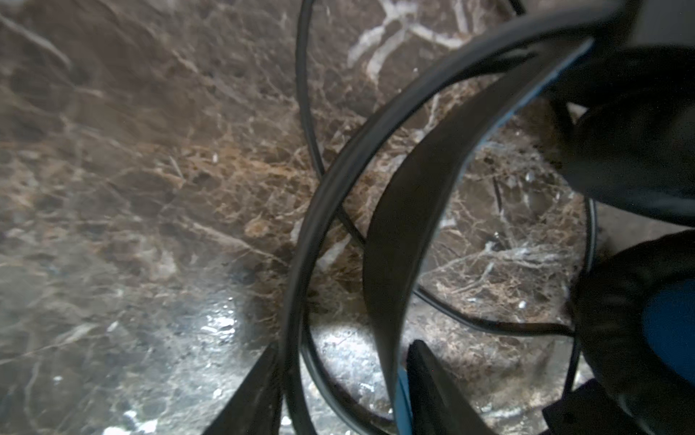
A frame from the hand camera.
[request] Tell me which of pixel <574, 307> and pixel <198, 329> sits nearer to the lens. Reply in plain English.
[reply] Between pixel <574, 307> and pixel <198, 329>, the one more in the foreground is pixel <198, 329>.
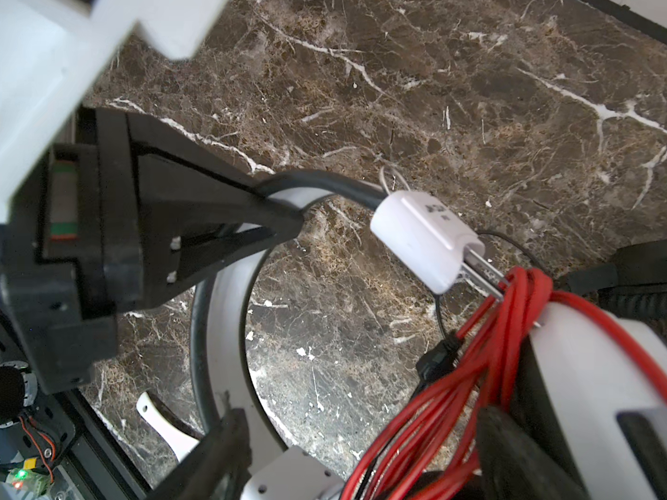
[request] Tell me which of pixel <374, 19> and pixel <63, 268> sits nearer to the lens. Reply in plain English.
[reply] Between pixel <374, 19> and pixel <63, 268>, the one more in the foreground is pixel <63, 268>.
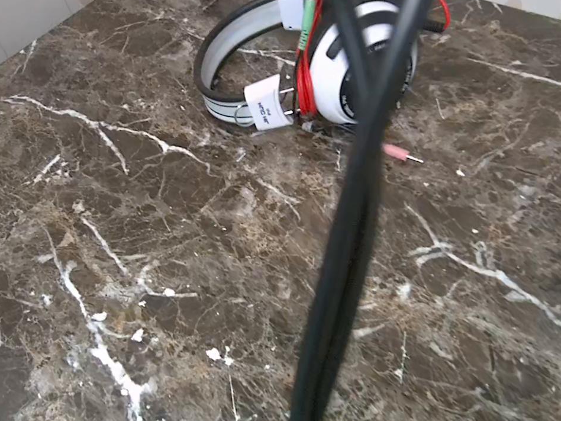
[request] Tell me which of pixel <512, 8> and pixel <84, 11> sits nearer to the lens. Reply in plain English.
[reply] Between pixel <512, 8> and pixel <84, 11>, the one more in the foreground is pixel <512, 8>.
